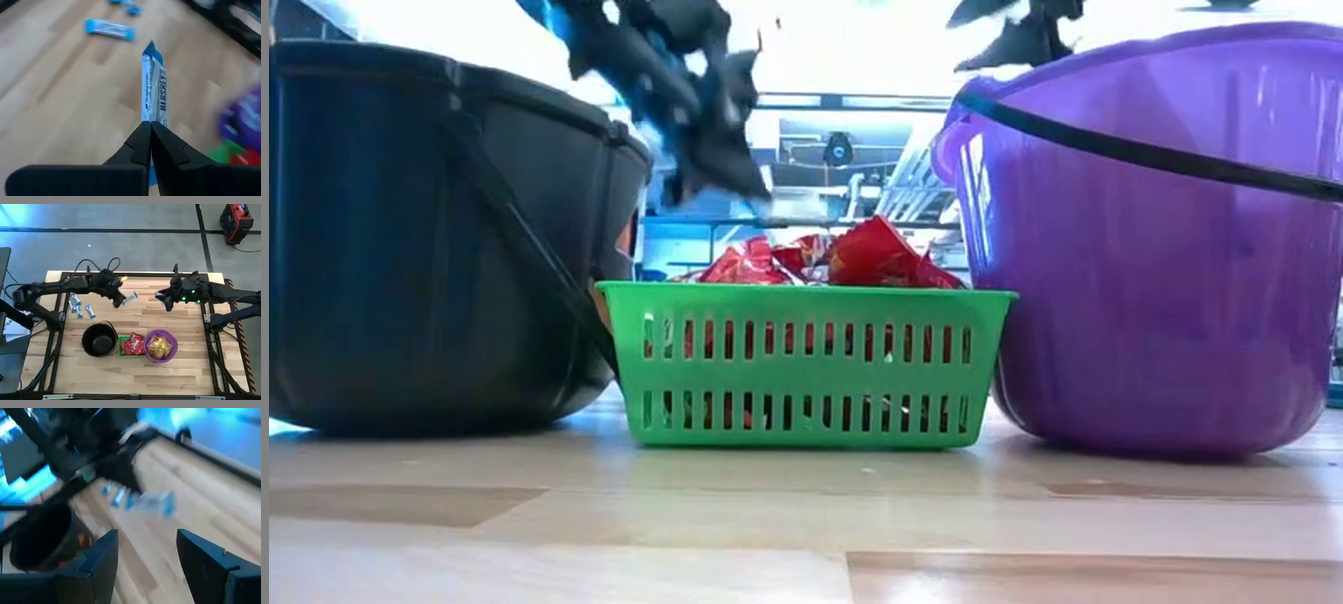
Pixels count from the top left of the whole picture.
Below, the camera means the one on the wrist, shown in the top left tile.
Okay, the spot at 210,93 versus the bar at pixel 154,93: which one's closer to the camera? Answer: The bar at pixel 154,93.
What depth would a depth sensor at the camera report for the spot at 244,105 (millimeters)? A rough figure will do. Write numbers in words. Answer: Two hundred ninety-four millimetres.
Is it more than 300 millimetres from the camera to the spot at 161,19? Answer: Yes.
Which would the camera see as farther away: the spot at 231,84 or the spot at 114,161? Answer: The spot at 231,84.
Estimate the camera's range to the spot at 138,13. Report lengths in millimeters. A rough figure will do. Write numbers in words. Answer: Four hundred nine millimetres.
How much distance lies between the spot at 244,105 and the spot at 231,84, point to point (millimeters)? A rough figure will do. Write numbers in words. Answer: One hundred sixty millimetres.
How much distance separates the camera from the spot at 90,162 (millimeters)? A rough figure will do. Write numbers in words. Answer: Two hundred fifty-six millimetres.
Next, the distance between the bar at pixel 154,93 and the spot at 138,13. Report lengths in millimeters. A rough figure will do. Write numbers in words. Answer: Three hundred forty-eight millimetres.
